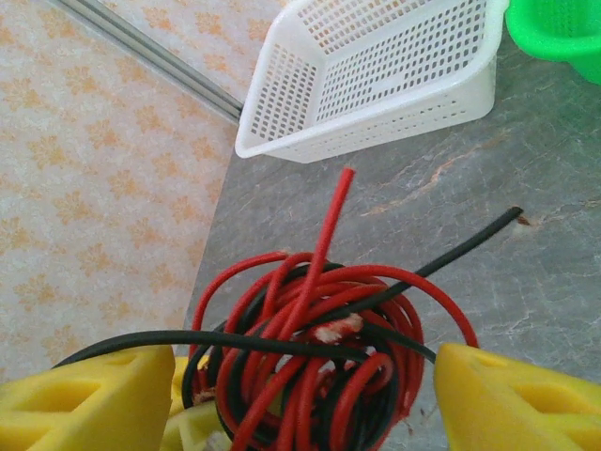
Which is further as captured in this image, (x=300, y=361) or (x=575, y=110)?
(x=575, y=110)

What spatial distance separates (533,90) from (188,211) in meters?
0.624

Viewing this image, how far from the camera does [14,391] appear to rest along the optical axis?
0.215 feet

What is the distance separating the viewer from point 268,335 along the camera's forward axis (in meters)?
0.097

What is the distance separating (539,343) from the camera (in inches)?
10.98

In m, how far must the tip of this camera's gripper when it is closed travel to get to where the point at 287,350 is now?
0.005

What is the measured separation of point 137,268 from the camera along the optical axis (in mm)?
678

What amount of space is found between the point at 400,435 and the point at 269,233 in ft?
1.078

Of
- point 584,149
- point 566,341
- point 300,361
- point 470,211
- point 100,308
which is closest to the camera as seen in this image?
point 300,361

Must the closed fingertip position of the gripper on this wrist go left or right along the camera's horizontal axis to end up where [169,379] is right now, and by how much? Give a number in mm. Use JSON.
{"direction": "left", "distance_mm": 34}

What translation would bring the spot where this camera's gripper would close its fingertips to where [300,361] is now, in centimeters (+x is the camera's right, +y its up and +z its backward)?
(-0.2, -0.2, -0.4)

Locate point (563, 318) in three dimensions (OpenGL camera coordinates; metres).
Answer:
(0.195, -0.072, -0.274)

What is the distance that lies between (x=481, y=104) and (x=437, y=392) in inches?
12.91

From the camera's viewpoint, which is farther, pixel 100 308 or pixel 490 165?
pixel 100 308

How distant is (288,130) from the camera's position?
1.817 ft

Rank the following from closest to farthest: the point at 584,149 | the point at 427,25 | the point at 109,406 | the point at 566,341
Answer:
the point at 109,406
the point at 566,341
the point at 584,149
the point at 427,25

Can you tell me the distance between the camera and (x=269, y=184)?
0.615 metres

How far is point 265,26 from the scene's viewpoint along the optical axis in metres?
0.613

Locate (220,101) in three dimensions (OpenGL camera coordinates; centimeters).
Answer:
(-18.5, 26.4, -80.4)

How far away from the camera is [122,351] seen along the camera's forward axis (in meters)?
0.082

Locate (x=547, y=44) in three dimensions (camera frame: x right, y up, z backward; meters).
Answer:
(0.171, 0.125, -0.255)

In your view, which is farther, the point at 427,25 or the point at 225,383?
the point at 427,25

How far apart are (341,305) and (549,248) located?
0.271 m

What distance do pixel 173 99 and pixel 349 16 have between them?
40.4 centimetres

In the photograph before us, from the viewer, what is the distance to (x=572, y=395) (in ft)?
0.221

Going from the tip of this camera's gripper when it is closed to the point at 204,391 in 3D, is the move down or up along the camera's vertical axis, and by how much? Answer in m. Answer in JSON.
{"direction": "down", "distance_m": 0.022}

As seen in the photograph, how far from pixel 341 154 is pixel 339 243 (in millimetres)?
134
